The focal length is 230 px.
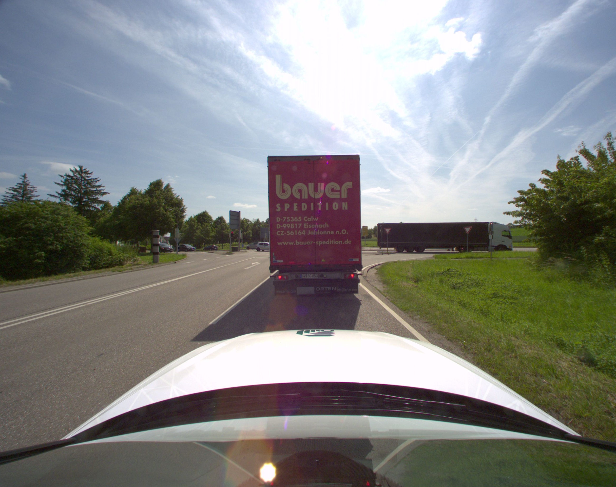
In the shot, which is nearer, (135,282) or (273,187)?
(273,187)

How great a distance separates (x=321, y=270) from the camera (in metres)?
8.70

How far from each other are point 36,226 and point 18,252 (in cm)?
160

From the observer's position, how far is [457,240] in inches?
1185

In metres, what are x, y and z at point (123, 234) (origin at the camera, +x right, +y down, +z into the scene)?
(-25.25, -1.01, 30.89)

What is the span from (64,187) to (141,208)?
36141 millimetres

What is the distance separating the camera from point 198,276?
1065cm

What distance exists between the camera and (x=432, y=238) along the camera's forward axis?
30.8 m

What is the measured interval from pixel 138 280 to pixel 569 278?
16352mm

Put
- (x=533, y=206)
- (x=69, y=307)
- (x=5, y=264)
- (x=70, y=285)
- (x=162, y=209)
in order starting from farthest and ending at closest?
1. (x=162, y=209)
2. (x=5, y=264)
3. (x=533, y=206)
4. (x=70, y=285)
5. (x=69, y=307)

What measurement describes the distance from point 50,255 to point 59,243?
4.49 feet

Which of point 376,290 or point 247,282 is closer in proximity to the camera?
point 376,290

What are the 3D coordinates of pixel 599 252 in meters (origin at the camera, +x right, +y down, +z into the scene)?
(10.22, 0.38, 8.19)

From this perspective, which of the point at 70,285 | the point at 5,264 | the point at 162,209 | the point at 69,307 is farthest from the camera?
the point at 162,209

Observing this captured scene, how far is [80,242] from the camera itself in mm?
14375

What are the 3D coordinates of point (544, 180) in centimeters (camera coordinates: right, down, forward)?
(1035, -272, 1026)

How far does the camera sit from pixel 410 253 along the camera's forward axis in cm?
2885

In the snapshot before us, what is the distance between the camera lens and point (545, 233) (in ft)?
34.7

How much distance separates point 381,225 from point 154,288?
28844 mm

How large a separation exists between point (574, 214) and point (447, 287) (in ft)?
22.9

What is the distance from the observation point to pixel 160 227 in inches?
1121

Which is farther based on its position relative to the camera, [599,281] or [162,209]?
[162,209]

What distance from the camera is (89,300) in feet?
20.9
